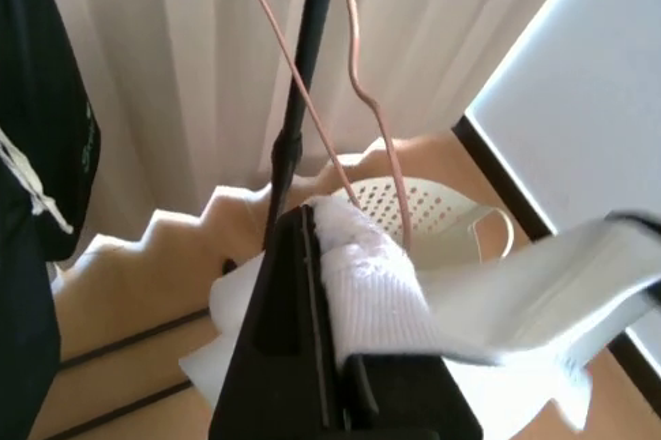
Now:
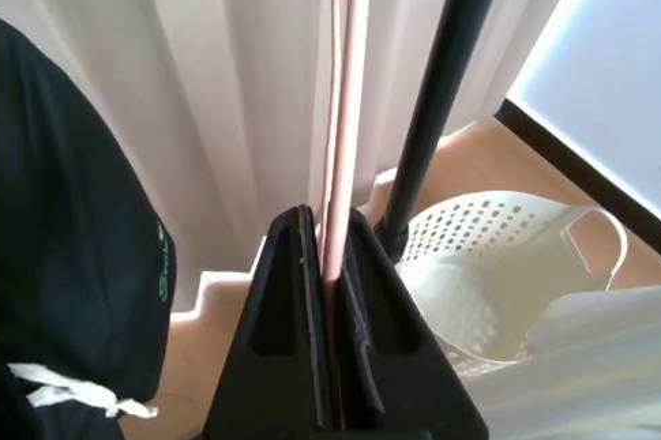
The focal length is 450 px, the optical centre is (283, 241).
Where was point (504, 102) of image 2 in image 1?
[462, 119]
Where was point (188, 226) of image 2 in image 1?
[144, 148]
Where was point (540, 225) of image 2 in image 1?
[454, 218]
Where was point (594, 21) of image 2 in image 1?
[541, 55]
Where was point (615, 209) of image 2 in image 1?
[528, 227]
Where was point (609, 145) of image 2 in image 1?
[534, 169]
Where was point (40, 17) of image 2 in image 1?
out of view
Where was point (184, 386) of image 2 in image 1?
[111, 299]
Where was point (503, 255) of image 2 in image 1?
[421, 242]
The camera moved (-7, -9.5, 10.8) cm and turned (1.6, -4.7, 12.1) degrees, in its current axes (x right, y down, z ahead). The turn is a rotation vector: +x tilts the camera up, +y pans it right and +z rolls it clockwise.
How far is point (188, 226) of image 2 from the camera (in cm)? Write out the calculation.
Same point in image 1: (144, 148)
Lens distortion: small
Corrected for the turn = (144, 148) rotated by (-1.6, 4.7, -12.1) degrees = (169, 189)
Shift in y = 189 - 226 = -37 px
Pixels from centre = 189 - 241 = -52 px
Depth = (focal length * move down - pixels from centre * move ahead) / shift = (450 * (-9.5) - (-52) * 10.8) / (-37) = (-4275 - (-561.6)) / (-37) = -3713.4 / (-37) = 100.4 cm
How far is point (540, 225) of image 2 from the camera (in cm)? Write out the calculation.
Same point in image 1: (454, 218)
Lens distortion: small
Corrected for the turn = (454, 218) rotated by (-1.6, 4.7, -12.1) degrees = (489, 189)
Shift in x = 489 - 540 = -51 px
Pixels from centre = 489 - 283 = 206 px
Depth = (focal length * move right - pixels from centre * move ahead) / shift = (450 * (-7) - 206 * 10.8) / (-51) = (-3150 - 2224.8) / (-51) = -5374.8 / (-51) = 105.4 cm
